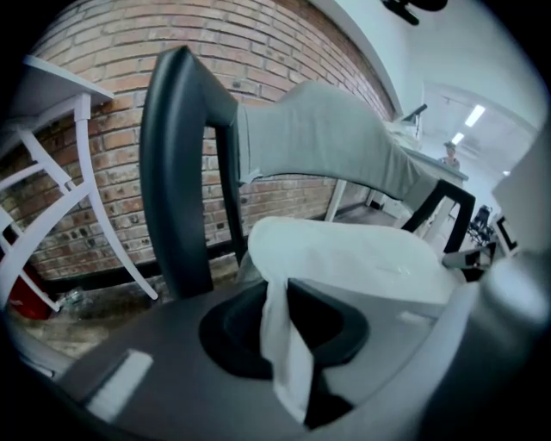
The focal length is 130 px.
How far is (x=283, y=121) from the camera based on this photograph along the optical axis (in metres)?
0.223

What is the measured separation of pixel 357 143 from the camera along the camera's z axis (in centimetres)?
30.4

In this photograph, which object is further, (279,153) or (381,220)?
(381,220)

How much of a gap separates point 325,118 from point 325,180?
66.3 centimetres

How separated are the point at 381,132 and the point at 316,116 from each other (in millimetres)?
212

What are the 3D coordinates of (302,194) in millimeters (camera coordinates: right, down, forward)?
(166, -149, 826)

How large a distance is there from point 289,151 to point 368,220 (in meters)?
1.540

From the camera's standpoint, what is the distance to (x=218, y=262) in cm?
64.1

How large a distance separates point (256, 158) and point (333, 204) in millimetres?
1000

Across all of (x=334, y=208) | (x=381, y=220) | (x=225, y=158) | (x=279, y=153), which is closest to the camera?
(x=225, y=158)

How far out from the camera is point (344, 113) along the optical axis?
10.69 inches

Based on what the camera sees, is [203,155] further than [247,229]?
No

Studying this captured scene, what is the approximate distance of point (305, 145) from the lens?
0.916 feet

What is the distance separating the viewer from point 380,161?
301 millimetres

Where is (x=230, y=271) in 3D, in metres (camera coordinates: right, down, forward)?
(-0.274, 0.322, 0.704)

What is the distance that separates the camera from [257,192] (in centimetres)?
62.3

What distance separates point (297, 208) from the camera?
2.851 ft

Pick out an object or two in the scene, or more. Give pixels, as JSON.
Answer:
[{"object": "cushion", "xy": [362, 258]}]
